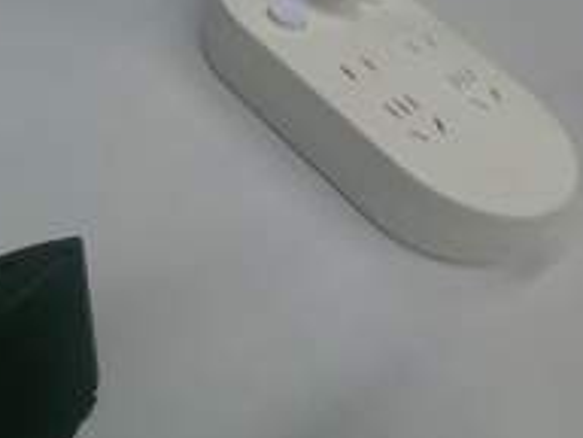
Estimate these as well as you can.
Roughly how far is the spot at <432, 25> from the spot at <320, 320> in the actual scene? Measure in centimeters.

approx 15.9cm

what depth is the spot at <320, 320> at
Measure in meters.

The spot at <320, 320> sits about 0.212m away.

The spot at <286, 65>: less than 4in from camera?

nope

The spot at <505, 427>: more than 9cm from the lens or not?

yep

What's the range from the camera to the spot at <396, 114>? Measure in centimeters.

About 24.5cm.

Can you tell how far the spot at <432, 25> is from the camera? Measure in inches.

Close to 11.7in.

